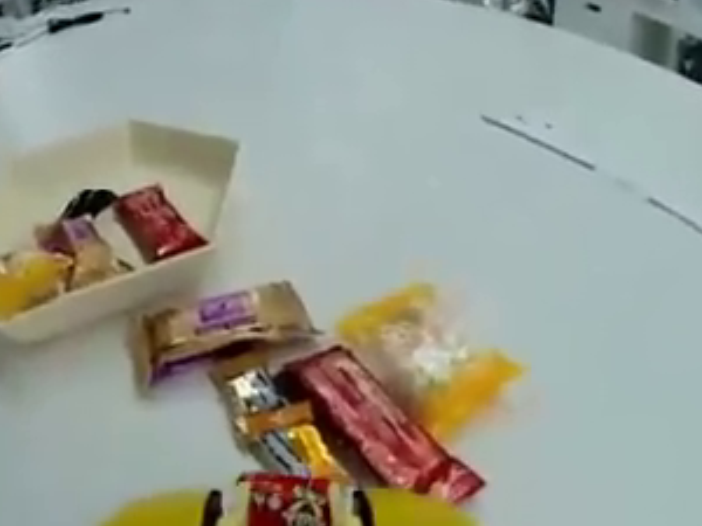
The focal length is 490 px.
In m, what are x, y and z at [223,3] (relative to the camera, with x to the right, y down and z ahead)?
(-0.278, -0.604, 0.998)

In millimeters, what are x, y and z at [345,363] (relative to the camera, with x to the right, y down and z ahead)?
(-2, 42, 202)

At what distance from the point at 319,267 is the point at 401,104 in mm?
266

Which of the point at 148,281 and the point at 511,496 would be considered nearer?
the point at 511,496

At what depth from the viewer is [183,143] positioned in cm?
33.4

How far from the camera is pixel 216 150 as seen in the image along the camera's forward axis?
32.1cm

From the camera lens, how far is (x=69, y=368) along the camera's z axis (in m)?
0.205

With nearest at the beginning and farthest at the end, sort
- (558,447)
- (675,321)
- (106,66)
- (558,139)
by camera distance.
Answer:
1. (558,447)
2. (675,321)
3. (558,139)
4. (106,66)

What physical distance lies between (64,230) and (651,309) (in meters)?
0.336

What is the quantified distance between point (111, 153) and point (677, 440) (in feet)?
1.367

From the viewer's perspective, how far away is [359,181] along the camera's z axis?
345 millimetres

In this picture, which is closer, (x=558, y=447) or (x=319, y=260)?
(x=558, y=447)

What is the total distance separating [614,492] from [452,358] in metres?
0.093

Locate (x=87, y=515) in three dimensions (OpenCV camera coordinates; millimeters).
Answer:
(-98, 97, 151)

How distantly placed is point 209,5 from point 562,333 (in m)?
1.062

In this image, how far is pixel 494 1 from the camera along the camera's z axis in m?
2.949

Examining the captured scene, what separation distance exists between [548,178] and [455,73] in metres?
0.258

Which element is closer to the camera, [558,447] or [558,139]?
[558,447]

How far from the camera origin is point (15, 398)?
0.188m

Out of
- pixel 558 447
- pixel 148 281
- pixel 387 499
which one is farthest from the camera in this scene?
pixel 148 281

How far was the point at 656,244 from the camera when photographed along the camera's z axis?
11.92 inches

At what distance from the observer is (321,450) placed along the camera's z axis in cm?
17.5

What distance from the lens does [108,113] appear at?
0.458 metres
